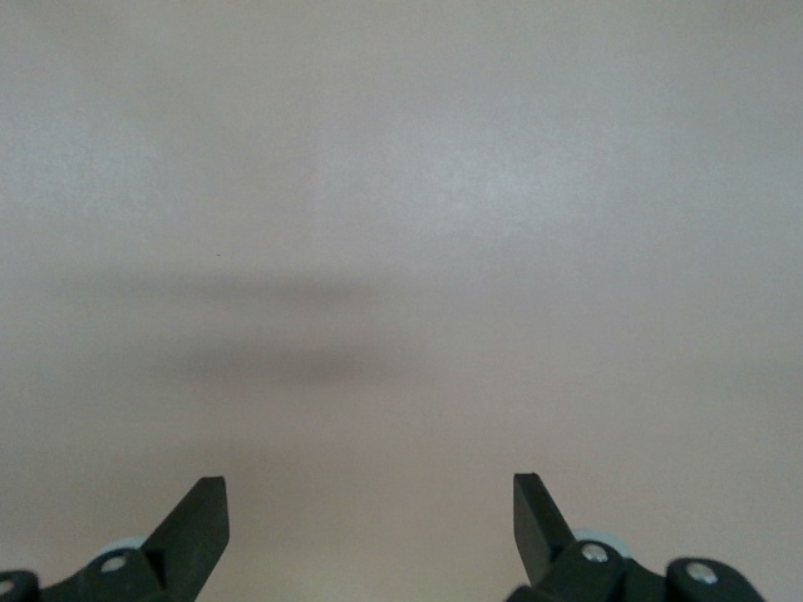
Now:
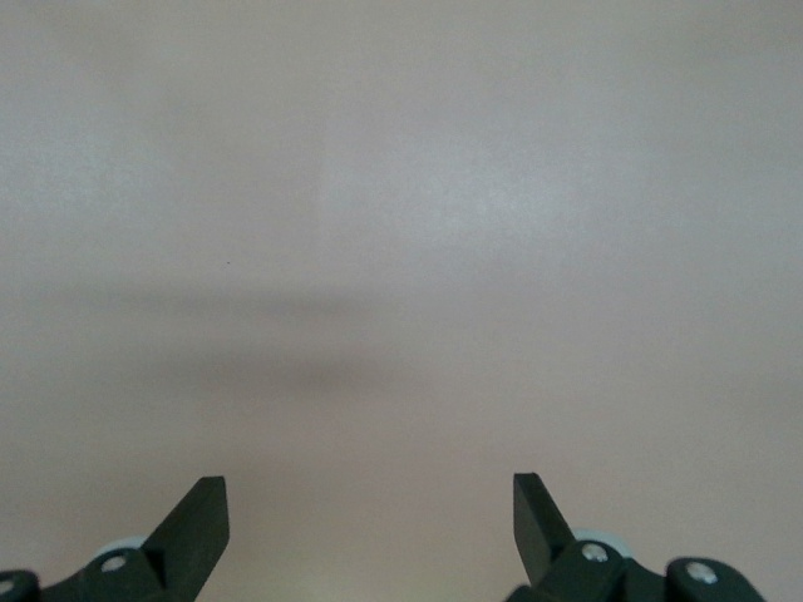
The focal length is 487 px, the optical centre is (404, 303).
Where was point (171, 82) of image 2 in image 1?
[151, 59]
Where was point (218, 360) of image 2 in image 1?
[211, 358]
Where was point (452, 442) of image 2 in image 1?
[460, 442]
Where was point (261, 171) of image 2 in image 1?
[251, 155]
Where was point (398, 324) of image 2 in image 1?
[401, 318]
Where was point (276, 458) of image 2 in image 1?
[274, 460]
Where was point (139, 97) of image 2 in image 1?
[117, 76]
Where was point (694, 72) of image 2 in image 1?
[723, 37]
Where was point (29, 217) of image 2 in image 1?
[4, 209]
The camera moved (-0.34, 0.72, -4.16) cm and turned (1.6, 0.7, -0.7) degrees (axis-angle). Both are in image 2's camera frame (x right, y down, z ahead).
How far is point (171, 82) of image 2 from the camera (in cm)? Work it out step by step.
Same point in image 1: (151, 59)
Lens distortion: small
Corrected for the turn = (151, 59) rotated by (-1.6, -0.7, 0.7) degrees = (150, 71)
Shift in x = 150 - 171 = -21 px
Pixels from centre = 150 - 404 = -254 px
Depth = (focal length · move right - pixels from centre · move ahead) / shift = (487 · (-0.34) - (-254) · (-4.16)) / (-21) = (-165.58 - 1056.64) / (-21) = -1222.22 / (-21) = 58.2 cm
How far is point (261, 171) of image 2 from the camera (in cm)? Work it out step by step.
Same point in image 1: (251, 155)
Lens distortion: small
Corrected for the turn = (251, 155) rotated by (-1.6, -0.7, 0.7) degrees = (247, 167)
Shift in x = 247 - 261 = -14 px
Pixels from centre = 247 - 404 = -157 px
Depth = (focal length · move right - pixels from centre · move ahead) / shift = (487 · (-0.34) - (-157) · (-4.16)) / (-14) = (-165.58 - 653.12) / (-14) = -818.7 / (-14) = 58.5 cm
